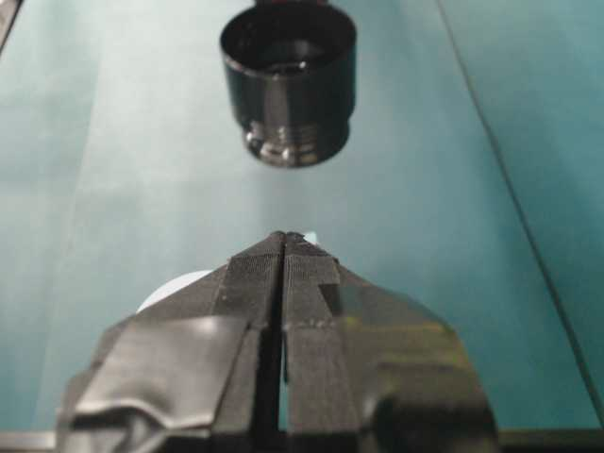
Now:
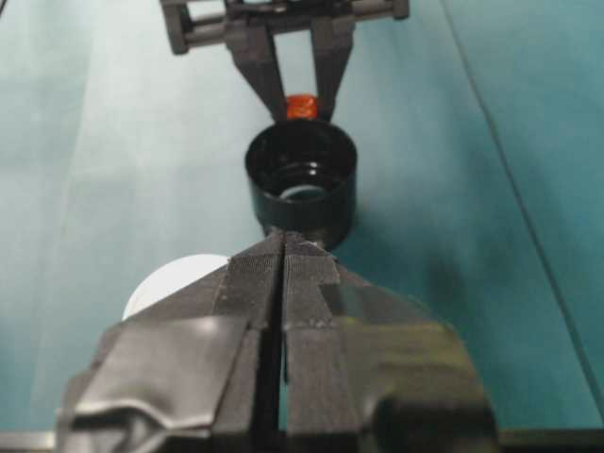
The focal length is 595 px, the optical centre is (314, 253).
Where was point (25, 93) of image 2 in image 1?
[34, 109]
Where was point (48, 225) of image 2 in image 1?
[55, 240]
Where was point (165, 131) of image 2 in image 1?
[171, 147]
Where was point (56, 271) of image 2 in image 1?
[62, 286]
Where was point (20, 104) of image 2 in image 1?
[28, 120]
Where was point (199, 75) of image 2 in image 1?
[205, 91]
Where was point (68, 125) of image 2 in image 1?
[75, 141]
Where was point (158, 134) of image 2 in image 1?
[164, 150]
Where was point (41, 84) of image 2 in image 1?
[50, 100]
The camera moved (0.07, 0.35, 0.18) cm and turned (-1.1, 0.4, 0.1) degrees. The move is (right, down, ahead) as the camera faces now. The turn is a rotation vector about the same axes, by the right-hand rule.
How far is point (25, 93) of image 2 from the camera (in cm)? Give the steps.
In image 1: (34, 109)
Lens distortion: small
With the camera's turn undone = (34, 109) rotated by (1.1, -0.4, -0.1) degrees = (27, 97)
Shift in y = 97 − 93 = 4 px, too small to triangulate
Depth ≈ 54.8 cm
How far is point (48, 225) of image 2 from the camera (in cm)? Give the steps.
In image 1: (55, 240)
Lens distortion: small
With the camera's turn undone = (55, 240) rotated by (1.1, -0.4, -0.1) degrees = (50, 229)
Shift in y = 229 − 225 = 4 px, too small to triangulate
Depth ≈ 45.2 cm
